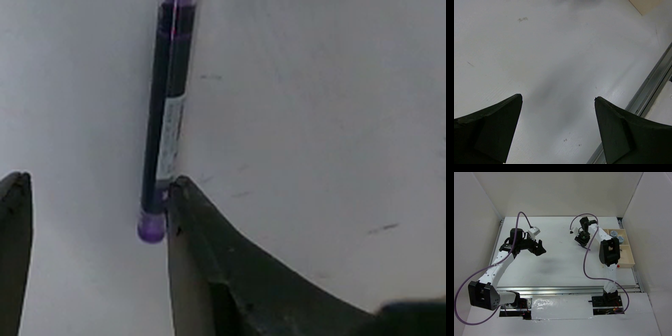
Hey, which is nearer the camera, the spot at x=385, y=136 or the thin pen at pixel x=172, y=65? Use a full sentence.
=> Of the two, the spot at x=385, y=136 and the thin pen at pixel x=172, y=65, the one nearest the camera is the thin pen at pixel x=172, y=65.
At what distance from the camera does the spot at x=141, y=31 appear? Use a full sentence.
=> The spot at x=141, y=31 lies at roughly 17.5 centimeters from the camera.
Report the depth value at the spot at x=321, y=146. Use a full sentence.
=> The spot at x=321, y=146 has a depth from the camera of 20.9 centimeters.
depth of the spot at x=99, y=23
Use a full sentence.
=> The image puts the spot at x=99, y=23 at a depth of 17.2 centimeters.
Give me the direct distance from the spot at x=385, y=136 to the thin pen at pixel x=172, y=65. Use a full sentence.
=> The distance from the spot at x=385, y=136 to the thin pen at pixel x=172, y=65 is 7.3 centimeters.
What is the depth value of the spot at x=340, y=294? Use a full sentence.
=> The image puts the spot at x=340, y=294 at a depth of 25.8 centimeters.
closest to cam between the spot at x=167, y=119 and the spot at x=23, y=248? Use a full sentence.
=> Of the spot at x=23, y=248 and the spot at x=167, y=119, the one nearer the lens is the spot at x=23, y=248.
